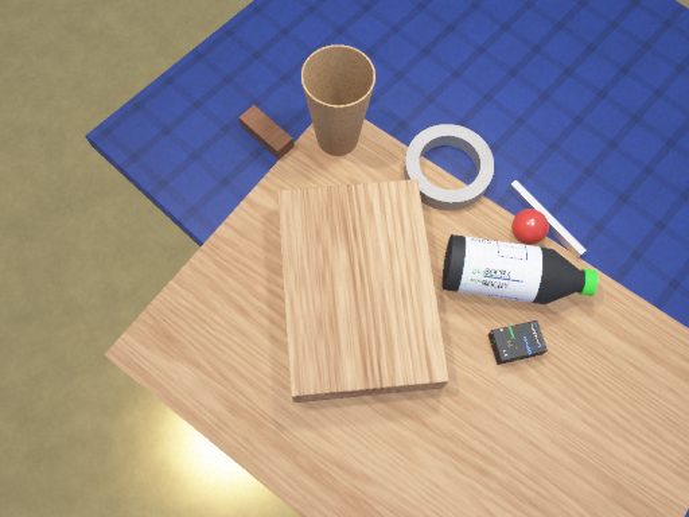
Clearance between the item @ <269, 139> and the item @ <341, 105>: 1.1 inches
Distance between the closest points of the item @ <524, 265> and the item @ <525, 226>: 0.4 inches
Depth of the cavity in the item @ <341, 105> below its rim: 4.8 inches
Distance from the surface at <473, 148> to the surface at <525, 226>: 4.9 inches
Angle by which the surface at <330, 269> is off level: 0 deg
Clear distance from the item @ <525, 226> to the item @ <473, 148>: 1.9 inches
